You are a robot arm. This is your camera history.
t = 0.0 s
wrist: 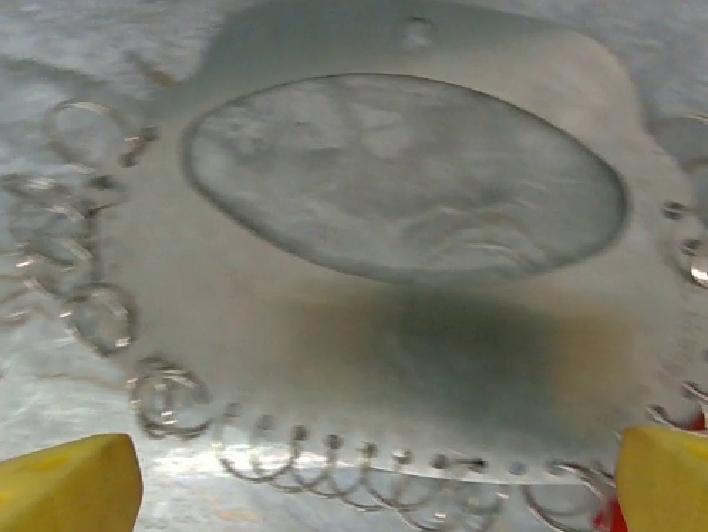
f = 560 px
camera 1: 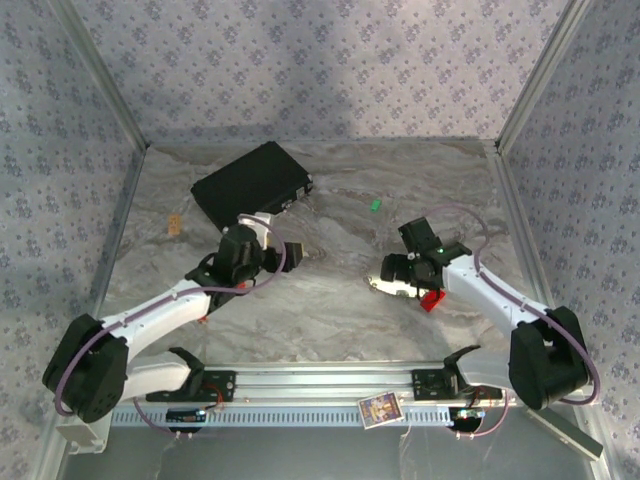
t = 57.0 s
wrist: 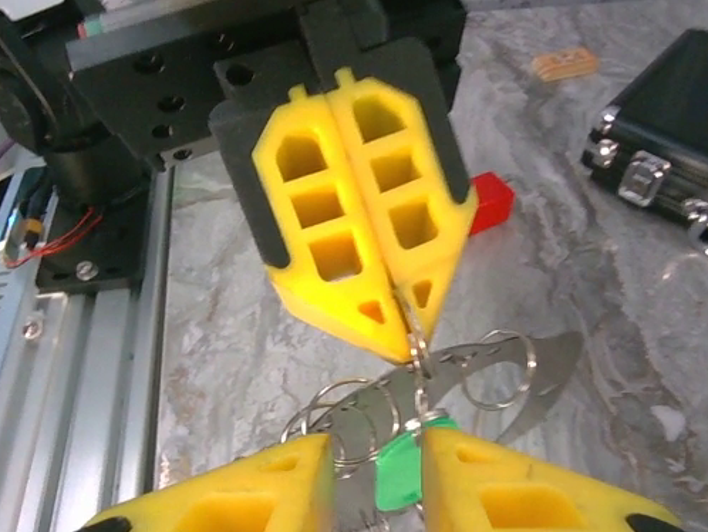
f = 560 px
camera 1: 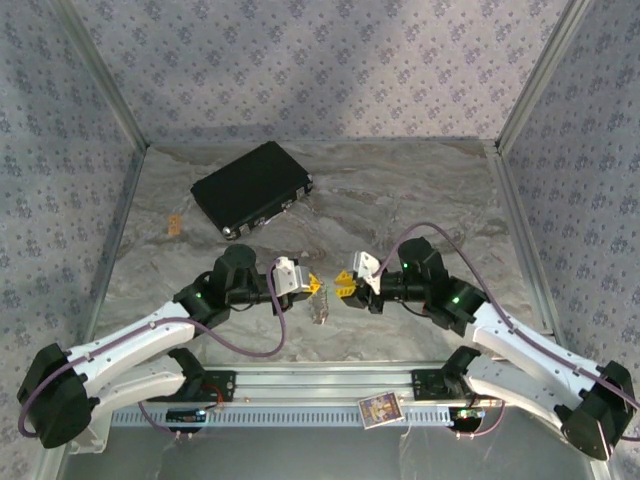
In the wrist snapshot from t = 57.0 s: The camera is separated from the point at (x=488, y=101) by 530 mm.
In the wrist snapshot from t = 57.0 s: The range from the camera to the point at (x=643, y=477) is 297 mm.
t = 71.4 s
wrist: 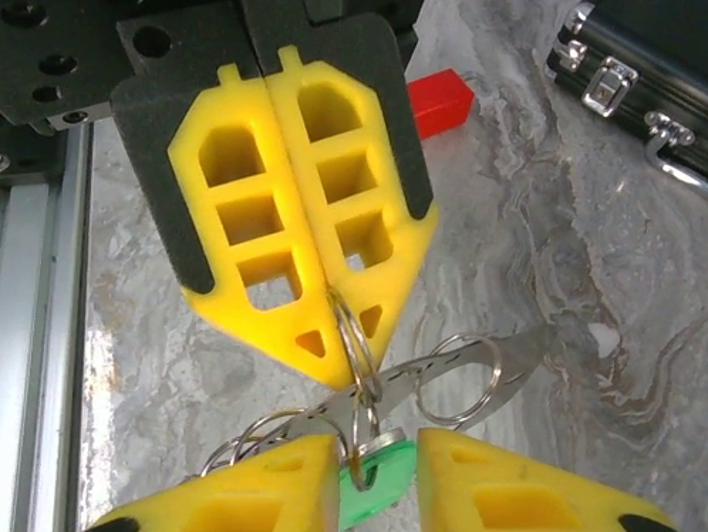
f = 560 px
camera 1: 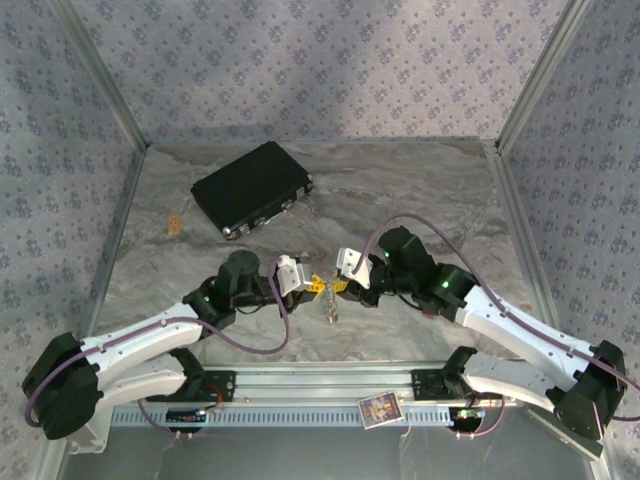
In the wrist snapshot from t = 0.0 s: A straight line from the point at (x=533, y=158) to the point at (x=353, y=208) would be 47 mm long.
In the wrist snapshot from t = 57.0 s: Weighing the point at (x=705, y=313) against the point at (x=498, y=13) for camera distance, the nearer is the point at (x=705, y=313).
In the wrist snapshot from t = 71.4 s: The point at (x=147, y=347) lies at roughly 305 mm from the camera.
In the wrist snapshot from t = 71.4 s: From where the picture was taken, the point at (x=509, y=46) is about 444 mm away.
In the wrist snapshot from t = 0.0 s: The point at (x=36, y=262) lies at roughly 166 mm from the camera.
